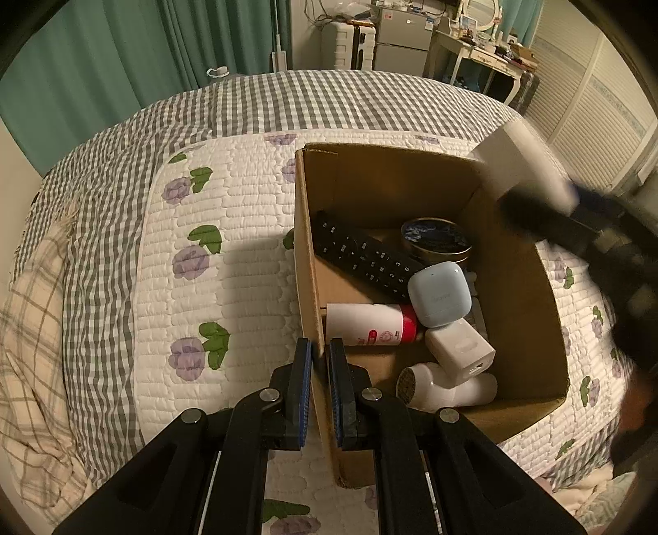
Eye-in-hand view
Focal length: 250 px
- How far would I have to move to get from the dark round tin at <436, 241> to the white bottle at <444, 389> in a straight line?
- Approximately 13.2 cm
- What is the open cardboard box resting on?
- It is resting on a white quilted pad with a flower pattern, on top of the bed.
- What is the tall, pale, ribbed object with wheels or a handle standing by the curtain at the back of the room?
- It looks like a hard-shell suitcase.
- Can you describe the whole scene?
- A bedroom is seen from above a bed covered with checked bedding and a flowered quilted pad, where an open cardboard box holds several small items. Black gripper jaws reach in from the bottom, and another dark gripper at the right appears to hold a blurry white object. Teal curtains, a suitcase and a small white table are in the background.
